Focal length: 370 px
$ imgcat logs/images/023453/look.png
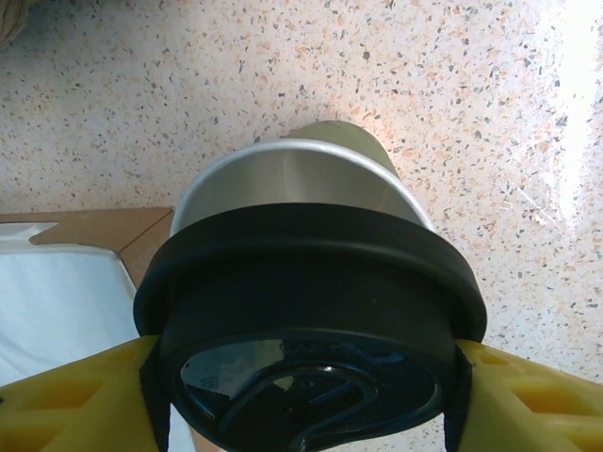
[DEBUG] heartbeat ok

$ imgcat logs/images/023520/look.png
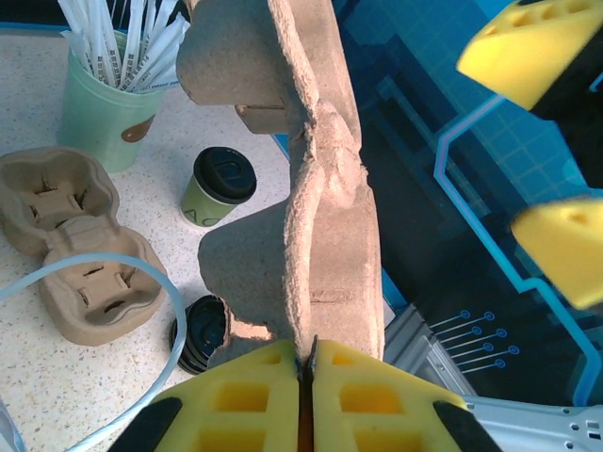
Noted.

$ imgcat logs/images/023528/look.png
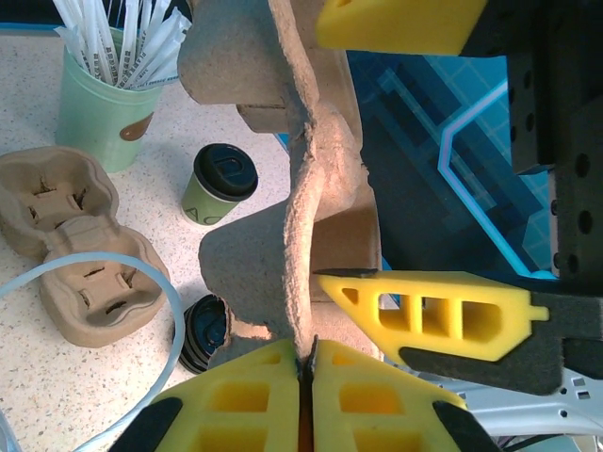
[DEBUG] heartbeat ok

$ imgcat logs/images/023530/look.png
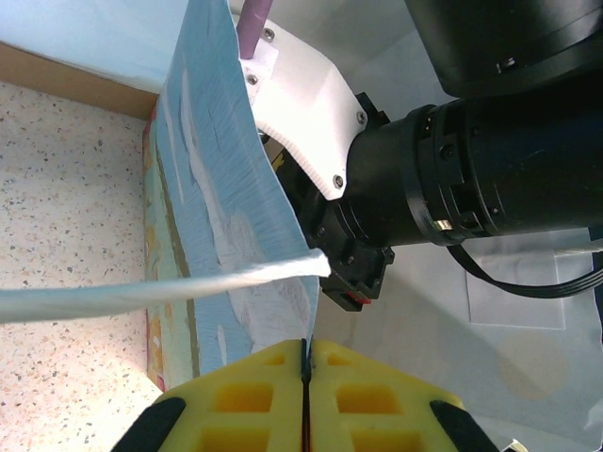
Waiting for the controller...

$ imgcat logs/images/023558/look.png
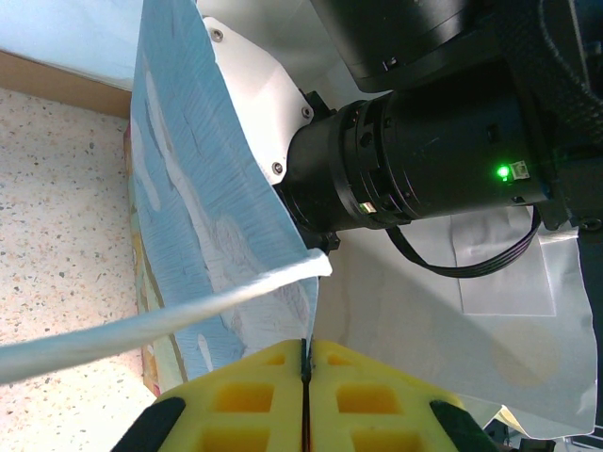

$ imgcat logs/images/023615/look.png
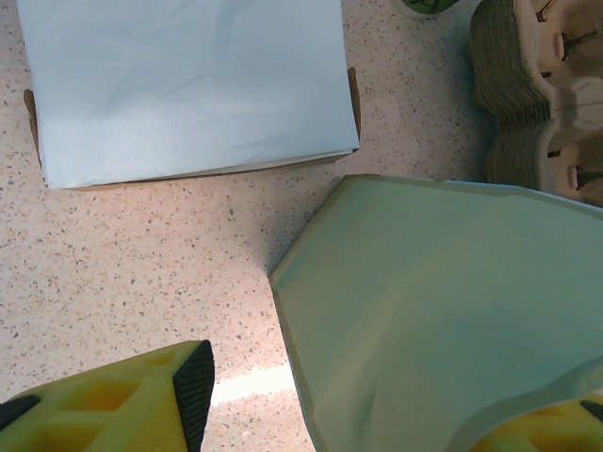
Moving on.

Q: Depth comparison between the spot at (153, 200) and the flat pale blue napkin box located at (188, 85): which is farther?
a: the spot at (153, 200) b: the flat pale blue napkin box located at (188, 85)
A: a
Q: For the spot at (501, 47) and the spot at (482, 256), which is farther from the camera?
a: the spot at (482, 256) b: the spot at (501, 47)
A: b
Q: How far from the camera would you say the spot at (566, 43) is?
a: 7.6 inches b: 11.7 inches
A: b
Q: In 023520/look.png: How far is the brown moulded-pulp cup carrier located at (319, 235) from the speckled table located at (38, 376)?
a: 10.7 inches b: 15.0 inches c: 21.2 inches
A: b
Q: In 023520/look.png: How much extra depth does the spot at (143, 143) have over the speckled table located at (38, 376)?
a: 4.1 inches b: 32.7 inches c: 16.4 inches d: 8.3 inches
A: d
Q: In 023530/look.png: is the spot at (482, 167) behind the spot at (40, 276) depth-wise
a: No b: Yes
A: a
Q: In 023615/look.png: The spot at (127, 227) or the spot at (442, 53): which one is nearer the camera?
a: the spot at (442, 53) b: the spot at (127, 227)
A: b
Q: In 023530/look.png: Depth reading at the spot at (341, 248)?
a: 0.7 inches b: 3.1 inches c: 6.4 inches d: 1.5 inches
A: c
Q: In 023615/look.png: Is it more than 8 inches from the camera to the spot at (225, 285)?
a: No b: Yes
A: b
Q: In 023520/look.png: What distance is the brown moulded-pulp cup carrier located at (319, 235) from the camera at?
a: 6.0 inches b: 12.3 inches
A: a
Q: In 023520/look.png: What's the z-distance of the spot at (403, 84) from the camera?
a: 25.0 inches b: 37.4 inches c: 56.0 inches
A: a
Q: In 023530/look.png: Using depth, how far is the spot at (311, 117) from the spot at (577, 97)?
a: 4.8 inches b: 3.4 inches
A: b
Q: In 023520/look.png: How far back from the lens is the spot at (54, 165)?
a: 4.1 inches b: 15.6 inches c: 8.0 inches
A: b
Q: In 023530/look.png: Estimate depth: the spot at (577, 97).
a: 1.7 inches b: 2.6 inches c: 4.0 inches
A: c
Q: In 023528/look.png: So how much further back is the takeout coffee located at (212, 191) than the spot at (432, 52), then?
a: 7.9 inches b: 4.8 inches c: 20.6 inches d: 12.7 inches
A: d
